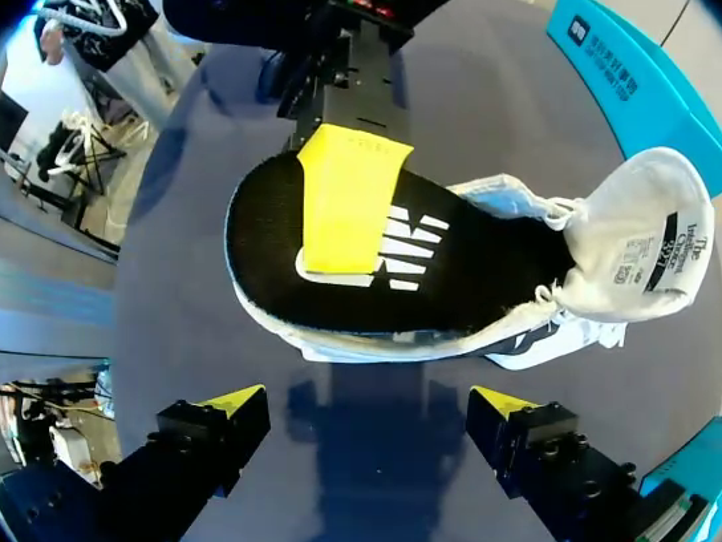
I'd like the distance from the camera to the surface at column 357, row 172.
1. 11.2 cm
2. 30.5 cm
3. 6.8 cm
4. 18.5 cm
3
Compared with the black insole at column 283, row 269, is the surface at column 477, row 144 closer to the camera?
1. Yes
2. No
2
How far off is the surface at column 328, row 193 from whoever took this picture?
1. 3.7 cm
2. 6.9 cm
2
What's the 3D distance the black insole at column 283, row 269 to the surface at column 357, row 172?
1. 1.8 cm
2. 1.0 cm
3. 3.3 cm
3
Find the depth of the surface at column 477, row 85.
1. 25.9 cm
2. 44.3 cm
1
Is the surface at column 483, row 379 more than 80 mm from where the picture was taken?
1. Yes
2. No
1
